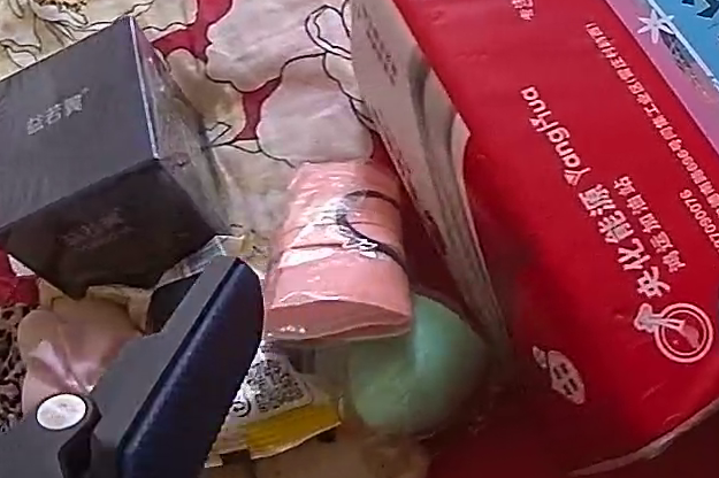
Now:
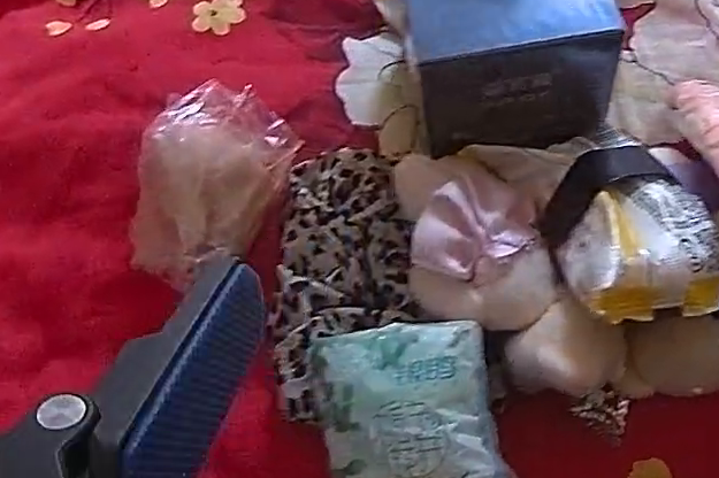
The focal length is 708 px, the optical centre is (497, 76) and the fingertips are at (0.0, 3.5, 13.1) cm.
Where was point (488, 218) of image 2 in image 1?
[81, 370]
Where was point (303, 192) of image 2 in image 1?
out of view
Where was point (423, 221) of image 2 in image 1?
[27, 381]
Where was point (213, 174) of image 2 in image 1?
out of view
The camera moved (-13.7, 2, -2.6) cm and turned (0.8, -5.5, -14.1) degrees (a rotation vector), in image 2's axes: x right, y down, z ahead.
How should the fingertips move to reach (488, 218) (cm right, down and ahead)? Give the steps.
Match in image 1: (81, 370)
Lens distortion: too large to triangulate
Depth by eye: about 22.9 cm
Right of the camera = (x - centre x) * depth / focal length = (488 - 497) * 22.9 / 708 = -0.3 cm
Down from the camera = (y - centre y) * depth / focal length = (218 - 76) * 22.9 / 708 = 4.6 cm
From the fingertips = (right, down, depth) - fingertips = (-0.3, 4.6, 22.9) - (0.0, 3.5, 13.1) = (-0.3, 1.1, 9.8) cm
If I closed now, would that point be between the fingertips? no
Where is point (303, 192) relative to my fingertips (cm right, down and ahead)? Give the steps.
Match in image 1: out of view, so can't triangulate
Depth by eye: about 24.9 cm
Right of the camera: about -7.1 cm
Down from the camera: about 4.2 cm
From the fingertips = (right, down, depth) - fingertips = (-7.1, 4.2, 24.9) - (0.0, 3.5, 13.1) = (-7.1, 0.7, 11.8) cm
If I closed now, would that point be between the fingertips? no
